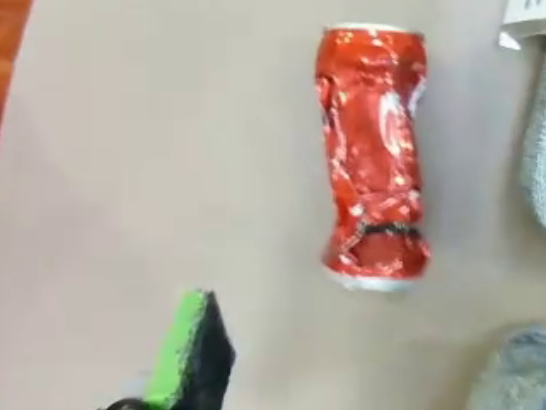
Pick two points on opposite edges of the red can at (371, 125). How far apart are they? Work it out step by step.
Actual size: about 12.0 cm
Endpoints: (370, 24), (374, 287)
Apparent size = sqrt((374 - 370)^2 + (287 - 24)^2) = 263 px
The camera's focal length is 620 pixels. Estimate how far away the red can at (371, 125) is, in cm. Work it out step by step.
Depth = focal length * actual size / apparent size = 620 * 12.0 / 263 = 28.3 cm
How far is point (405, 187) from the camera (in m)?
0.287
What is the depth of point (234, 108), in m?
0.339
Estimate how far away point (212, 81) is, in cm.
34.2
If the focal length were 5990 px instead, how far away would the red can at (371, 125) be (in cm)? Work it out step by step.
Depth = focal length * actual size / apparent size = 5990 * 12.0 / 263 = 273.3 cm
